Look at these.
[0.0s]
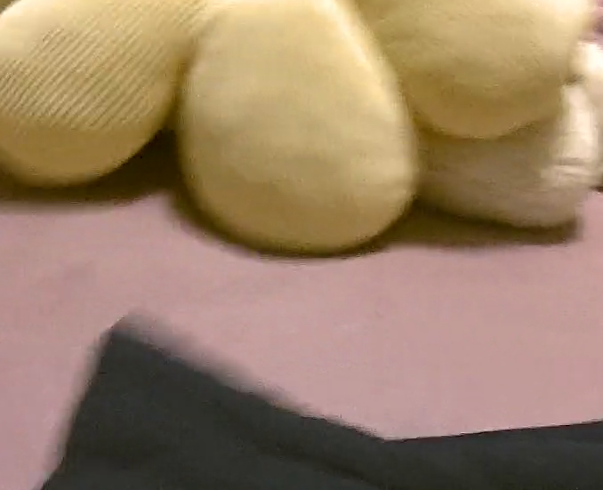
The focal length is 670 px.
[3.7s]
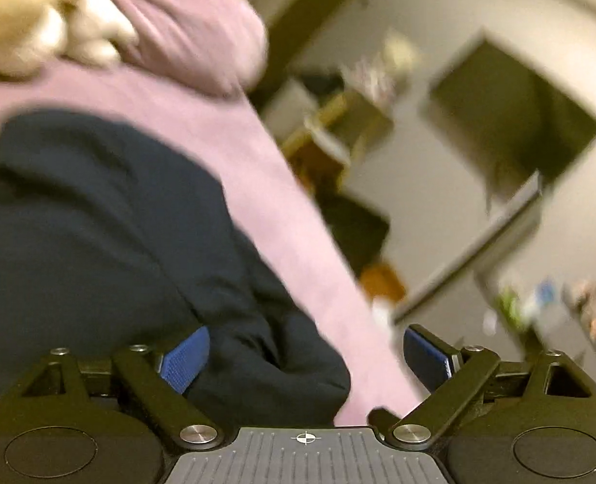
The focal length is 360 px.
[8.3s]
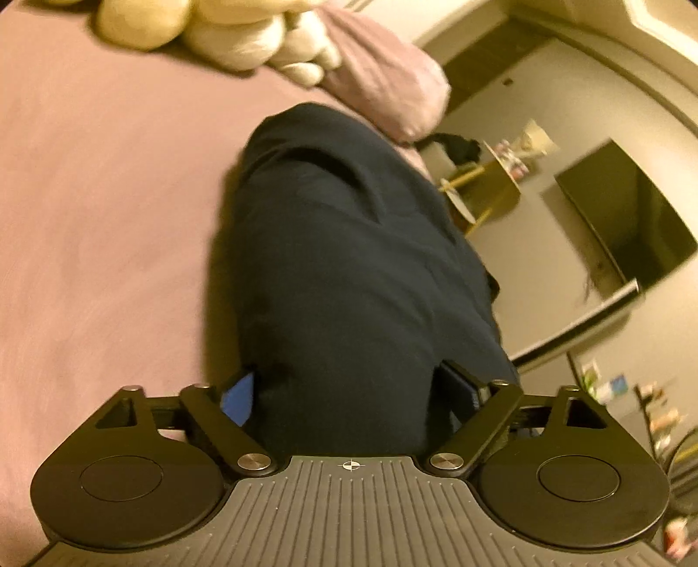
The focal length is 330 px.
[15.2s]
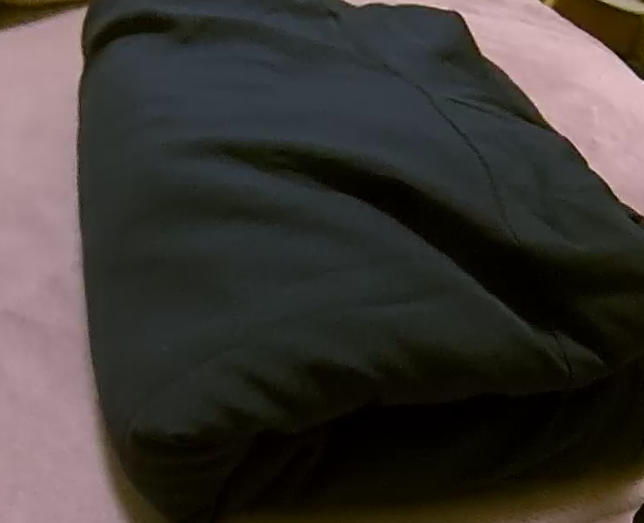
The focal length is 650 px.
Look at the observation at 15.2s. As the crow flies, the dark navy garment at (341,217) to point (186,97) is 9.8 centimetres.
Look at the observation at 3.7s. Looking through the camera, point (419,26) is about 206.3 centimetres away.
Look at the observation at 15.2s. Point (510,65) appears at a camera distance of 61.6 centimetres.
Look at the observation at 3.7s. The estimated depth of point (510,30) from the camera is 160.8 centimetres.
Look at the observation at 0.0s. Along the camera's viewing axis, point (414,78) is 41.2 centimetres out.
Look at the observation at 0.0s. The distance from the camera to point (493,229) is 46.9 centimetres.
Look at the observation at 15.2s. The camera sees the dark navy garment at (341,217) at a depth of 22.2 centimetres.
